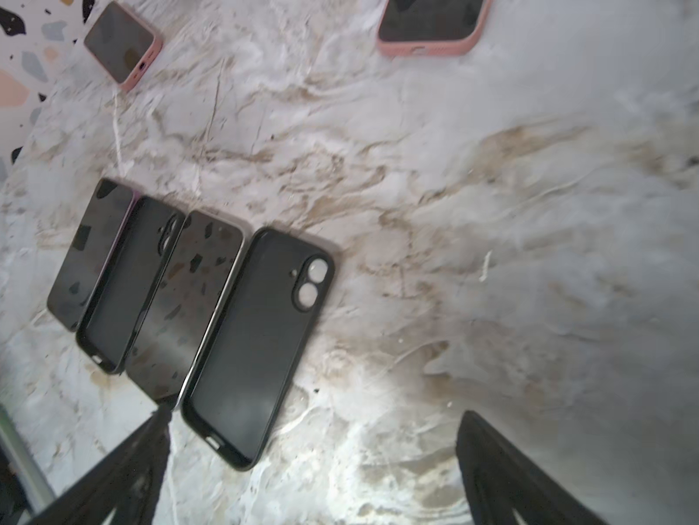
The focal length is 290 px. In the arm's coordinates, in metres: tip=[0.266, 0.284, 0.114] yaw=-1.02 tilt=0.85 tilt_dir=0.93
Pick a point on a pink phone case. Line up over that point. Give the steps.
Pink phone case: pixel (438, 48)
Where the gripper would land: (373, 394)
Gap right in the image ≈ 0.064 m
Gap up in the image ≈ 0.219 m
Image right, in the arm's axes = (cos(yaw), sin(yaw)) = (cos(-1.02), sin(-1.02)) = (0.523, -0.852)
Image up, in the arm's axes = (-sin(yaw), cos(yaw)) = (0.852, 0.523)
Move = gap right × image right + gap up × image up = 0.064 × (0.523, -0.852) + 0.219 × (0.852, 0.523) = (0.220, 0.060) m
New position = tip + move = (0.266, 0.284) + (0.220, 0.060) = (0.486, 0.344) m
Length of the move = √(0.220² + 0.060²) = 0.228 m
Lined up before moving (within 0.02 m)? 0.228 ≥ 0.02, so no
